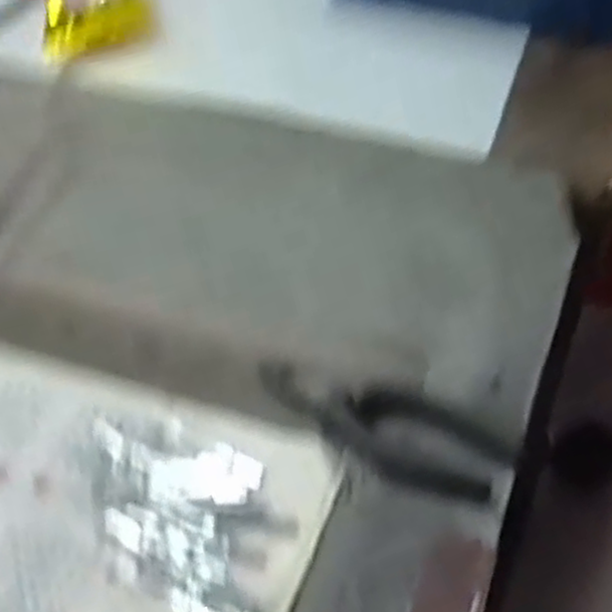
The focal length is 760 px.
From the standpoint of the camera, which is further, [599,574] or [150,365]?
[599,574]

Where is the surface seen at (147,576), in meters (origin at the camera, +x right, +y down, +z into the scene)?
(-0.086, 0.147, 0.405)

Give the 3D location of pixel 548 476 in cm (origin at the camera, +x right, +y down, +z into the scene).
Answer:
(32.6, 22.9, 96.9)

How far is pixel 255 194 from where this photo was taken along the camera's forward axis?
23.29 inches

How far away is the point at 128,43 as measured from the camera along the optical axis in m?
0.689

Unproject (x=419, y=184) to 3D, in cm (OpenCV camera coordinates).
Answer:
(8.5, -8.7, 57.4)

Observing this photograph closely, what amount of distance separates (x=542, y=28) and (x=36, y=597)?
0.578 meters

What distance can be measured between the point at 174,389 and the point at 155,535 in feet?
0.326

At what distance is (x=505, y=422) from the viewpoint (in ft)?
1.406

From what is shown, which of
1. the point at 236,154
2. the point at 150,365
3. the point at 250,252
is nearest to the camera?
the point at 150,365

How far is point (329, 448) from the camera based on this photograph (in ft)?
1.435

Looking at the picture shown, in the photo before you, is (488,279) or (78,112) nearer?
(488,279)

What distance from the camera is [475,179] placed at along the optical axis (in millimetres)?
560

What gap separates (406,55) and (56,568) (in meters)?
0.528

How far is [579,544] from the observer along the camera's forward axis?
0.936 m

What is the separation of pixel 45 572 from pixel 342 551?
165 millimetres

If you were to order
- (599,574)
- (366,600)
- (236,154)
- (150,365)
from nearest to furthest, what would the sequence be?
(366,600) → (150,365) → (236,154) → (599,574)

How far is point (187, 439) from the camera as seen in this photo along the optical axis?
1.486ft

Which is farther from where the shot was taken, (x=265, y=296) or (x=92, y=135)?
(x=92, y=135)

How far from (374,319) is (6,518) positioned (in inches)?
9.84

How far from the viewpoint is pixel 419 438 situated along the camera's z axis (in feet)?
1.422

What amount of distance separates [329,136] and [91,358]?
253mm

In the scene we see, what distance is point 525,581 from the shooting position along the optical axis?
36.84 inches
